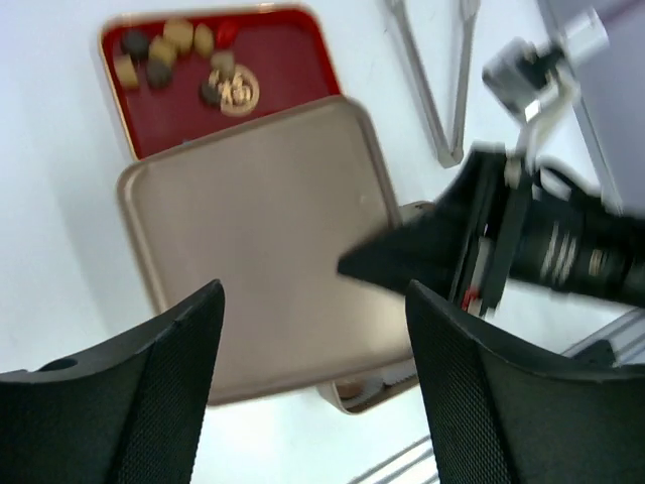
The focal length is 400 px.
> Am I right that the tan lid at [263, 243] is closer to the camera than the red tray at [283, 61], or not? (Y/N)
Y
